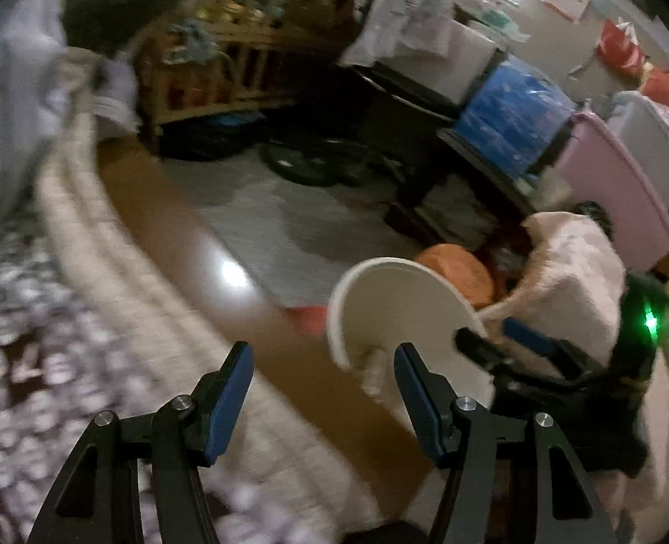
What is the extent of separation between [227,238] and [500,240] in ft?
2.99

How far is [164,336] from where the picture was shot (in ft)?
0.43

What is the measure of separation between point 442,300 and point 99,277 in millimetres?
442

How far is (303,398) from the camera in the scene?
168 millimetres

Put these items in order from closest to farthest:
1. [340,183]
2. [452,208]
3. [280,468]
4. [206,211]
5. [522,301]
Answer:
[280,468]
[522,301]
[206,211]
[452,208]
[340,183]

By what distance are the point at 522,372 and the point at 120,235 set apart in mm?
275

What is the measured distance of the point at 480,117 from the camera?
726 millimetres

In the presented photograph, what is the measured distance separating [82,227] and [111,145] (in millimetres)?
187

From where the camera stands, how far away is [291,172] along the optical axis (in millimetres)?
1036

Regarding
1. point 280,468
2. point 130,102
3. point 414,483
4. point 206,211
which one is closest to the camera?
point 280,468

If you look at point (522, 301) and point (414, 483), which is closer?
point (414, 483)

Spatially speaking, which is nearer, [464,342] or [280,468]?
[280,468]

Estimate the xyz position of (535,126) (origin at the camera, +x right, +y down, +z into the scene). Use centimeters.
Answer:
(61.1, -44.3, 61.5)

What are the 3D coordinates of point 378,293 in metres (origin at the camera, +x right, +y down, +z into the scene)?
(0.069, 0.033, 0.443)

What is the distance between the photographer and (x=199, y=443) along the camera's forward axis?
59mm

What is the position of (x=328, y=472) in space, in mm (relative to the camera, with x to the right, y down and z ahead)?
(-2, 108, 126)

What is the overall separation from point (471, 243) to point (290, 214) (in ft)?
2.11

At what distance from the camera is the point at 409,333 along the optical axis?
497 mm

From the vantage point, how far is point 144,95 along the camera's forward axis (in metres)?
0.65

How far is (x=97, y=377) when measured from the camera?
12.1 cm

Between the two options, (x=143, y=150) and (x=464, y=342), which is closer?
(x=464, y=342)

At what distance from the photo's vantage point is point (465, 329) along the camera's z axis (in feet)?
0.59

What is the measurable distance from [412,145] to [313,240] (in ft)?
2.34
